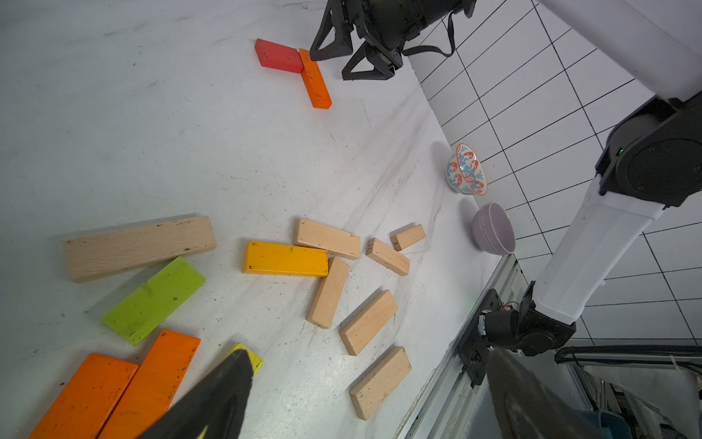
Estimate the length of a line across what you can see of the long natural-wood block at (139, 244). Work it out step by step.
True span ≈ 3.0 cm
Edges: (136, 227), (144, 266)
Span in the image = √((144 − 136)² + (266 − 227)²) = 40 px
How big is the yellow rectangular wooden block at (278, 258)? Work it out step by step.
True span ≈ 9.1 cm
Edges: (244, 256), (327, 261)
Span in the image = √((327 − 244)² + (261 − 256)²) = 83 px
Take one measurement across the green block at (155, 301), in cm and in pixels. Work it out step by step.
True span ≈ 2.9 cm
Edges: (141, 285), (167, 315)
Span in the image = √((167 − 141)² + (315 − 285)²) = 40 px
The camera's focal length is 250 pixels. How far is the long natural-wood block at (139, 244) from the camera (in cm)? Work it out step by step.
Depth = focal length × true span / span in the image = 250 × 3.0 / 40 = 18.8 cm
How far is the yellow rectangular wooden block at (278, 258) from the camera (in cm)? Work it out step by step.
Depth = focal length × true span / span in the image = 250 × 9.1 / 83 = 27.4 cm
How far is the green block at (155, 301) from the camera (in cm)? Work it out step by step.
Depth = focal length × true span / span in the image = 250 × 2.9 / 40 = 18.1 cm
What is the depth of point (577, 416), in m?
0.064
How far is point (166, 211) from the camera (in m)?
0.223
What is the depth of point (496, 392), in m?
0.087
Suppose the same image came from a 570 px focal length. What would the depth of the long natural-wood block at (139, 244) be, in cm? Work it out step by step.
Depth = focal length × true span / span in the image = 570 × 3.0 / 40 = 42.8 cm
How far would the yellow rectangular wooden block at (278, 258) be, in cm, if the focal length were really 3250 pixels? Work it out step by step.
Depth = focal length × true span / span in the image = 3250 × 9.1 / 83 = 356.3 cm
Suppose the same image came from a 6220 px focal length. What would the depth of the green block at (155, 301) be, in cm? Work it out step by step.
Depth = focal length × true span / span in the image = 6220 × 2.9 / 40 = 450.9 cm
